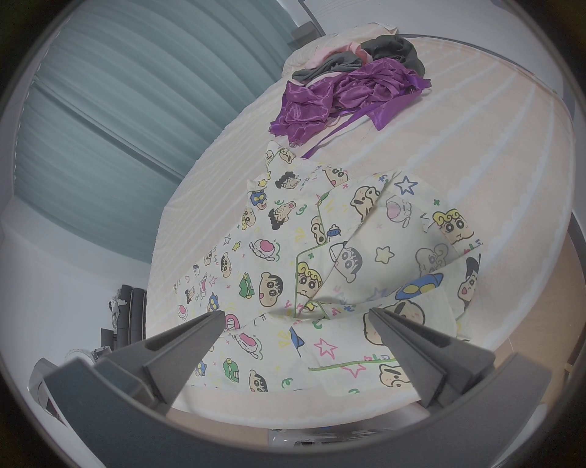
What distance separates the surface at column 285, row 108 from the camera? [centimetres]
It's 33.4 cm away.
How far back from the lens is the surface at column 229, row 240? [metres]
About 0.340 m from the camera.
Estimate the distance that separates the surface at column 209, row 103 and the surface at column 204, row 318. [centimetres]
I get 159.6 cm.
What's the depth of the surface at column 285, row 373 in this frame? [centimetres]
About 16.5 cm.
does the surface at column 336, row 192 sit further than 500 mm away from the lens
no
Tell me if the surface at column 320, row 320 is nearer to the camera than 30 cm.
yes
